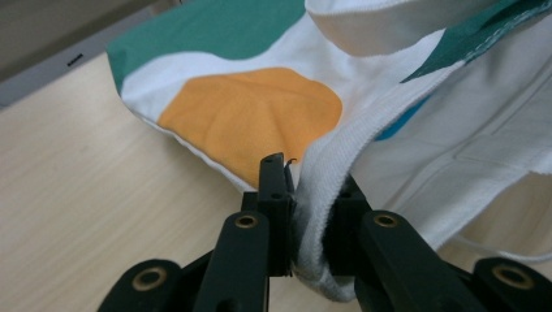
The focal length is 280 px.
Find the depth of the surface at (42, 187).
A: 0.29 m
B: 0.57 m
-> A
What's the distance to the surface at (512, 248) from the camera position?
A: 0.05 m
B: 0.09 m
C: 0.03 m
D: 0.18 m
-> D
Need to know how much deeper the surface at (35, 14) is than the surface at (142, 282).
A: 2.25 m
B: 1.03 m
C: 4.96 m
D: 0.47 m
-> B
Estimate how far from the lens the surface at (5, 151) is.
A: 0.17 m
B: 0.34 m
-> B
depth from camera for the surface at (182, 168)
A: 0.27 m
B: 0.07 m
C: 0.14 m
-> A
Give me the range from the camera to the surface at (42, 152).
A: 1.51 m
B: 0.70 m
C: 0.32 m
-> C
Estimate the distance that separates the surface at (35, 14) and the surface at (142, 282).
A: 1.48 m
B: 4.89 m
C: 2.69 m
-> A
